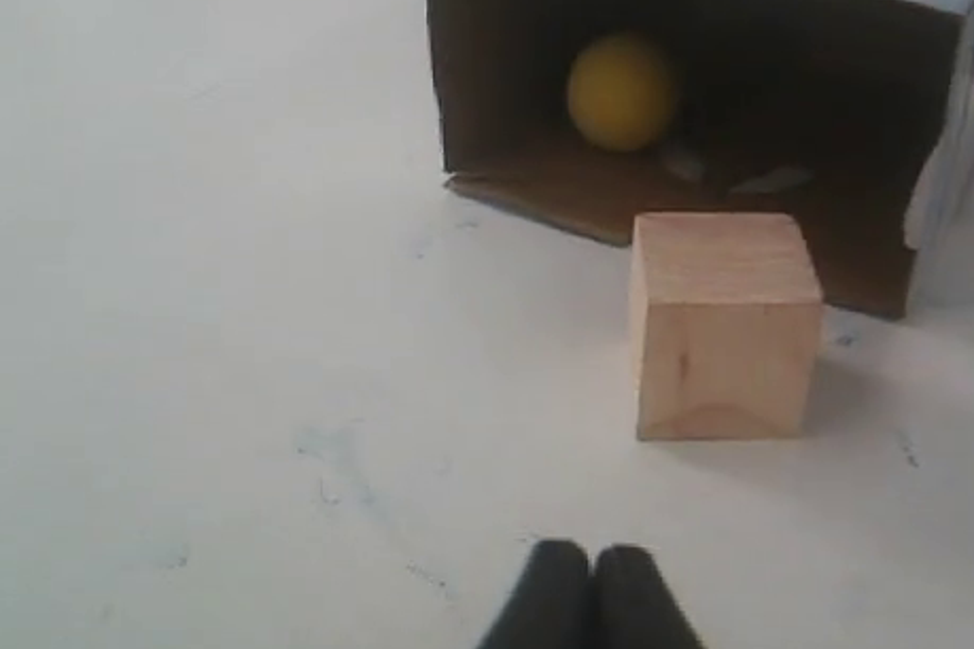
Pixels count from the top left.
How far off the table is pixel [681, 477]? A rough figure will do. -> Its height is 0 in.
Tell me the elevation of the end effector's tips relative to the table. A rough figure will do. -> The tips are 6 in up.
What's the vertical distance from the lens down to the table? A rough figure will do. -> It's 10 in up.
